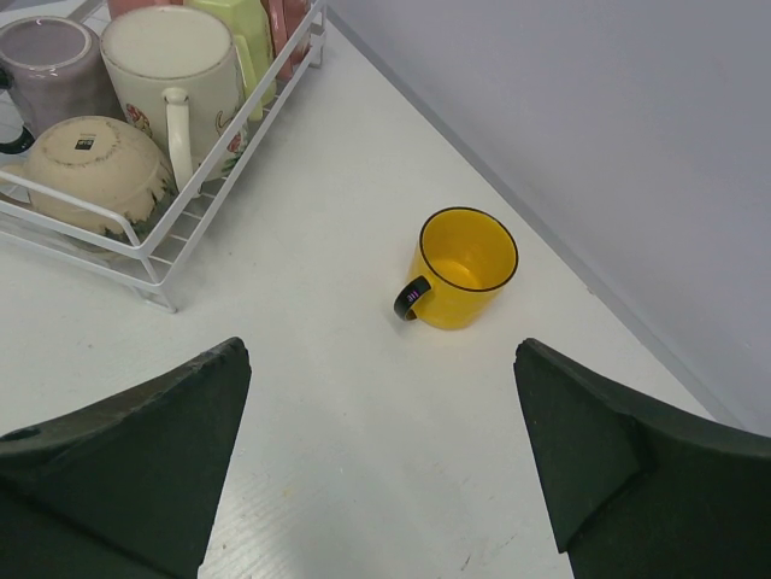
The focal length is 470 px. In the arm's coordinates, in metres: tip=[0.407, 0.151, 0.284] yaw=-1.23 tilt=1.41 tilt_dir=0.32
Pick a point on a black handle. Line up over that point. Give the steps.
Black handle: at (418, 286)
Spot straight below the gripper: (333, 479)
Error right in the image ≈ 0.057 m
Error up in the image ≈ 0.142 m
Image right, in the arm's axes = (cos(yaw), sin(yaw)) = (cos(-1.23), sin(-1.23)) = (0.334, -0.942)
Image up, in the arm's axes = (-sin(yaw), cos(yaw)) = (0.942, 0.334)
Move = error right * image right + error up * image up = 0.057 * (0.334, -0.942) + 0.142 * (0.942, 0.334) = (0.153, -0.006) m
Goal = tip + move = (0.407, 0.151) + (0.153, -0.006) = (0.560, 0.145) m
Distance to move = sqrt(0.153^2 + (-0.006)^2) = 0.153 m
Lined up before the move (within 0.02 m)? 0.153 >= 0.02, so no
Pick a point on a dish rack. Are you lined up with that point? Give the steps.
Dish rack: at (146, 265)
Spot straight below the gripper: (333, 479)
Error right in the image ≈ -0.159 m
Error up in the image ≈ 0.140 m
Image right, in the arm's axes = (cos(yaw), sin(yaw)) = (cos(-1.23), sin(-1.23)) = (0.334, -0.942)
Image up, in the arm's axes = (-sin(yaw), cos(yaw)) = (0.942, 0.334)
Move = error right * image right + error up * image up = -0.159 * (0.334, -0.942) + 0.140 * (0.942, 0.334) = (0.079, 0.197) m
Goal = tip + move = (0.407, 0.151) + (0.079, 0.197) = (0.486, 0.348) m
Distance to move = sqrt(0.079^2 + 0.197^2) = 0.212 m
Lined up (within 0.02 m)? 0.212 >= 0.02, so no
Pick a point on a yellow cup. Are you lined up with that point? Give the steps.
Yellow cup: at (466, 256)
Spot straight below the gripper: (333, 479)
Error right in the image ≈ 0.118 m
Error up in the image ≈ 0.211 m
Image right, in the arm's axes = (cos(yaw), sin(yaw)) = (cos(-1.23), sin(-1.23)) = (0.334, -0.942)
Image up, in the arm's axes = (-sin(yaw), cos(yaw)) = (0.942, 0.334)
Move = error right * image right + error up * image up = 0.118 * (0.334, -0.942) + 0.211 * (0.942, 0.334) = (0.238, -0.041) m
Goal = tip + move = (0.407, 0.151) + (0.238, -0.041) = (0.645, 0.110) m
Distance to move = sqrt(0.238^2 + (-0.041)^2) = 0.242 m
Lined up (within 0.02 m)? 0.242 >= 0.02, so no
